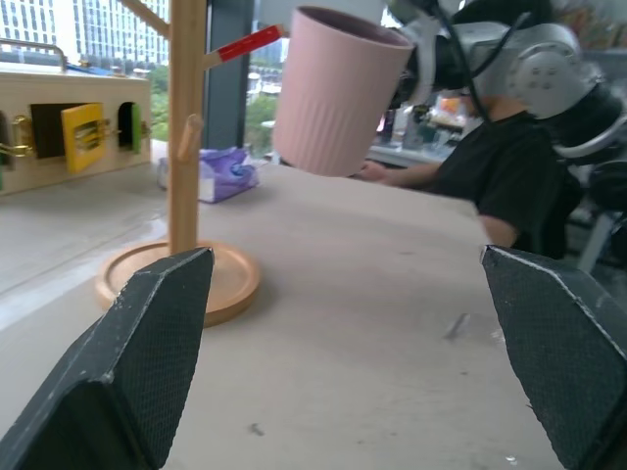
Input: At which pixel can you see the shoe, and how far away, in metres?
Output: not visible
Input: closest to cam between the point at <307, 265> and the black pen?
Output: not in the image
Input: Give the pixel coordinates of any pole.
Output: <186, 127>
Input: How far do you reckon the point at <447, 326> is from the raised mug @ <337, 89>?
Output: ~0.206 m
